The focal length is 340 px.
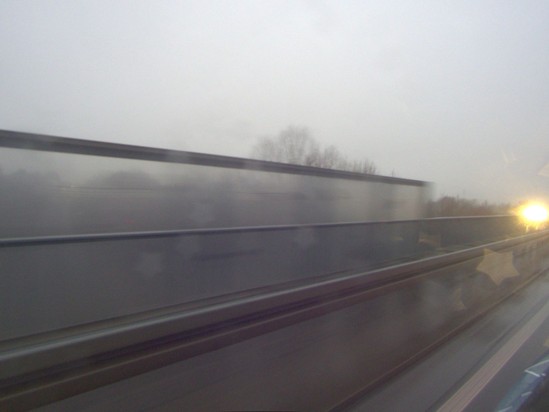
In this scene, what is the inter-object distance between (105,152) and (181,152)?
82 centimetres

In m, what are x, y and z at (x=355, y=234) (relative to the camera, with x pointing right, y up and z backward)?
(1.39, -0.47, -5.87)

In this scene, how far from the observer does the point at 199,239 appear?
3.76 meters

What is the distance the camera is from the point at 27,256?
8.70 feet

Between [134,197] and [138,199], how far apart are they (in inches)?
2.1

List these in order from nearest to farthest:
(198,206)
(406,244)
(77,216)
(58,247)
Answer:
(58,247)
(77,216)
(198,206)
(406,244)

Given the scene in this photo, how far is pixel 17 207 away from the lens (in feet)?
8.93

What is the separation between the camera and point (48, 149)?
283 centimetres

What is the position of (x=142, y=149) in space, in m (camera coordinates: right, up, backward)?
(-1.32, 0.55, -3.36)

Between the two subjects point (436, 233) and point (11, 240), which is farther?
point (436, 233)

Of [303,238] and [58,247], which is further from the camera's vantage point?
[303,238]

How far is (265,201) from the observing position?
4530 millimetres

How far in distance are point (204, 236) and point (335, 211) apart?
2493 millimetres

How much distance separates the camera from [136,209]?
338 cm

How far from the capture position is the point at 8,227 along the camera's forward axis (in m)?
2.63

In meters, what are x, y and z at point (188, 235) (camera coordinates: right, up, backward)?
(-0.92, -0.30, -3.62)

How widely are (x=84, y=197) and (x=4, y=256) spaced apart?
749mm

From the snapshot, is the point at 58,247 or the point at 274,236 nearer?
the point at 58,247

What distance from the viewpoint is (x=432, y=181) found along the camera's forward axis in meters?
8.03

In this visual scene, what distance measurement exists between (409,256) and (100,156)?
20.3 feet

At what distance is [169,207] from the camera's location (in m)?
3.63

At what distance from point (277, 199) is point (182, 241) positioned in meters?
1.51

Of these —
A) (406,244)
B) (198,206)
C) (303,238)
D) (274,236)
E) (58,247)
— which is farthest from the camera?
(406,244)
